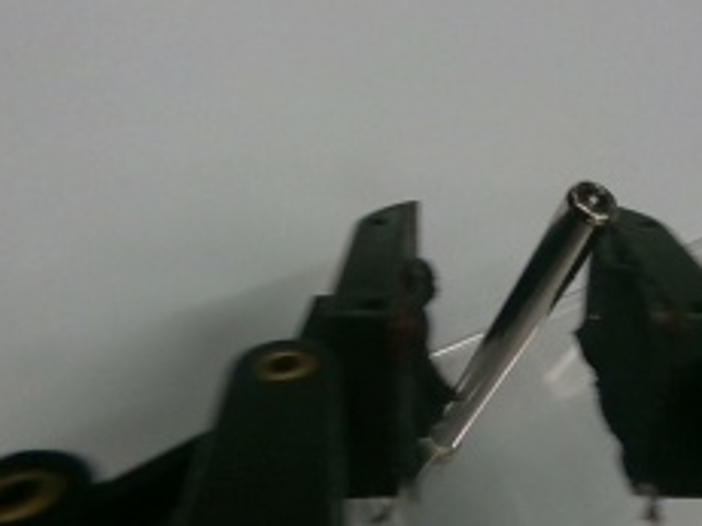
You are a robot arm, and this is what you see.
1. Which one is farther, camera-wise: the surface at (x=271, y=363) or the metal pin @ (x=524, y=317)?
metal pin @ (x=524, y=317)
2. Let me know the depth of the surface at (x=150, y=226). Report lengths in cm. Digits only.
14.6
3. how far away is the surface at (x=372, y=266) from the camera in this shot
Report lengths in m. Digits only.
0.086
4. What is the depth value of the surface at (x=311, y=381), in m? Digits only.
0.069
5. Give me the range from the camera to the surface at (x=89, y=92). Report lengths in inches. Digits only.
6.5
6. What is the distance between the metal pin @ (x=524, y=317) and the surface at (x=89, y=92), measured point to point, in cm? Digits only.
12.2
